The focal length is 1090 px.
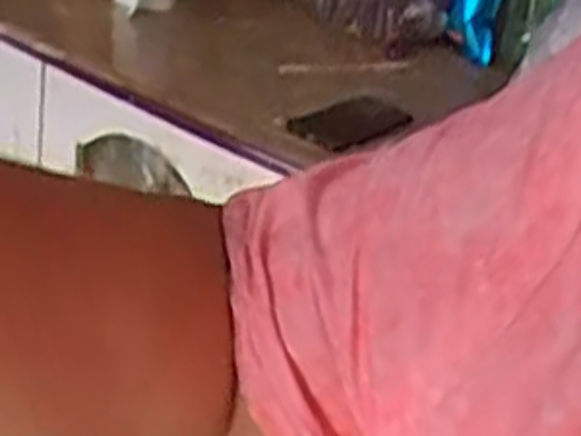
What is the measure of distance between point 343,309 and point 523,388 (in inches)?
2.00

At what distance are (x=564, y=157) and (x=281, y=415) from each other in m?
0.112

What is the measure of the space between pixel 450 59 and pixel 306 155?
433mm

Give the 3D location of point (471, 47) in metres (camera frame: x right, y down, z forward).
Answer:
(0.249, -0.235, 1.499)

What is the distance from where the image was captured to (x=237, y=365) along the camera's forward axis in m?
0.305

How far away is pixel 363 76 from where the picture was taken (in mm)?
1474

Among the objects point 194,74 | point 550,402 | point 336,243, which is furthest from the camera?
point 194,74

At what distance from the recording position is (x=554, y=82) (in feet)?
0.884

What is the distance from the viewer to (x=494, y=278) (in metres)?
0.263

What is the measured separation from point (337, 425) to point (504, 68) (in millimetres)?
1232

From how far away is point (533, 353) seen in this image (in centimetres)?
26.8

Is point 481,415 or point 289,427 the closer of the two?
point 481,415

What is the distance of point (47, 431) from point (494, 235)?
0.119 m

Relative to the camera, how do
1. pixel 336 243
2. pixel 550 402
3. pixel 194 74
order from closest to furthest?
pixel 550 402, pixel 336 243, pixel 194 74

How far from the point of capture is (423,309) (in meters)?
0.278

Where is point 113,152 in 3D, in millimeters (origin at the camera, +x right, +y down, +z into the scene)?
(-226, -84, 1393)

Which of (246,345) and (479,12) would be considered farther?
(479,12)

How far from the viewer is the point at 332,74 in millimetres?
1462

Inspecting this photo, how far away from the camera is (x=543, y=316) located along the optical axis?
0.870 ft

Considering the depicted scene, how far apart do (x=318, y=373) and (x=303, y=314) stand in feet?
0.059

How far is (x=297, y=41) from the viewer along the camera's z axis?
154.1 centimetres

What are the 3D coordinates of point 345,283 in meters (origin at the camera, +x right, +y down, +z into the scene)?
(0.015, 0.017, 0.288)

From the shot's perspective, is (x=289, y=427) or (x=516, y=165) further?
(x=289, y=427)
